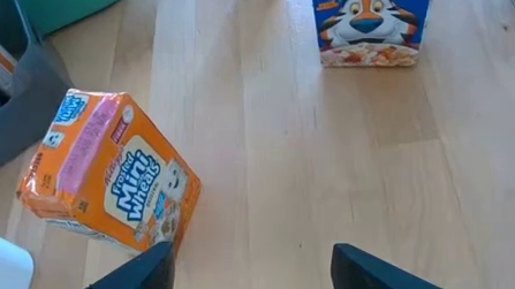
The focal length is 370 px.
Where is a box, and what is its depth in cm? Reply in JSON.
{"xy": [110, 173], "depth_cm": 20.7}
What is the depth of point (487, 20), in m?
0.288
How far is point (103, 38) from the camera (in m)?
0.423
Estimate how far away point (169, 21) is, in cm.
40.0
